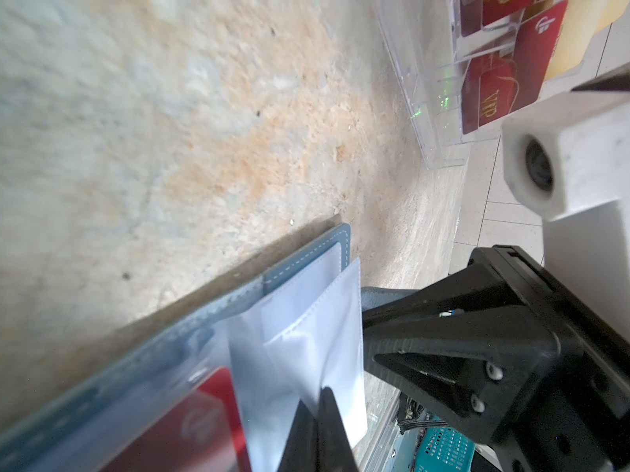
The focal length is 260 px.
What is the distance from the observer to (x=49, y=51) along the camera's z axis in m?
0.042

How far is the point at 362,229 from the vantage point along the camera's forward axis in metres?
0.152

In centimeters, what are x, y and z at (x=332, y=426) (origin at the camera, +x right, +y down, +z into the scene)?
(0.5, 4.9, 6.9)

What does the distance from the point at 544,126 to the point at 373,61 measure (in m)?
0.081

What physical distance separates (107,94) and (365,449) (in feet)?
1.015

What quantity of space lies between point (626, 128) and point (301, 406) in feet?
0.373

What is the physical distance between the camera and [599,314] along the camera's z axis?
0.336ft

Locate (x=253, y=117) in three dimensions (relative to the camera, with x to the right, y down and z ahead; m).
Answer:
(-0.017, -0.031, 0.076)

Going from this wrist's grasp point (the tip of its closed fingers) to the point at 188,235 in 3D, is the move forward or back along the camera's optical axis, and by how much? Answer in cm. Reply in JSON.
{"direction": "back", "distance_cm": 2.7}

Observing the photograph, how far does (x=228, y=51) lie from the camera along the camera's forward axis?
0.066m

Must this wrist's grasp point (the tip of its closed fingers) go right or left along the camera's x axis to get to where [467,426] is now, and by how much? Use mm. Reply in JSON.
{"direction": "right", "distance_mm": 71}

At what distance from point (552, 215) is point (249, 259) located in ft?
0.325

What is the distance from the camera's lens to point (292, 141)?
9.0 cm

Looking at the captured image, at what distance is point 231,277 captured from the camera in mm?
77

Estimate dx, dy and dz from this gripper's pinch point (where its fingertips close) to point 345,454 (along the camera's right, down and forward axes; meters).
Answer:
(0.008, -0.007, -0.031)

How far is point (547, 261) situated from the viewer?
0.423 feet

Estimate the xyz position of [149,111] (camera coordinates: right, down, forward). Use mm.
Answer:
(-33, -23, 54)

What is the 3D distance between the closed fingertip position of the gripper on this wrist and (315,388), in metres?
0.009

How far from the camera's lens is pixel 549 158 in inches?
3.12

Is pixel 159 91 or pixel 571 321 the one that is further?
pixel 571 321

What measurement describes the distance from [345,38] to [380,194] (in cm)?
8.1

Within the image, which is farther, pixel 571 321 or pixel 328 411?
pixel 571 321

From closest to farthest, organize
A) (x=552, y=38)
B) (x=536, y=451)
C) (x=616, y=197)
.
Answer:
1. (x=616, y=197)
2. (x=536, y=451)
3. (x=552, y=38)

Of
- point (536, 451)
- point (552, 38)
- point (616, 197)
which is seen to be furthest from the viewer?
point (552, 38)

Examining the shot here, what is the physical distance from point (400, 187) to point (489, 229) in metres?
0.535

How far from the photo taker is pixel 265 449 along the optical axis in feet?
0.276

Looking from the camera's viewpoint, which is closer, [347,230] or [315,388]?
[315,388]
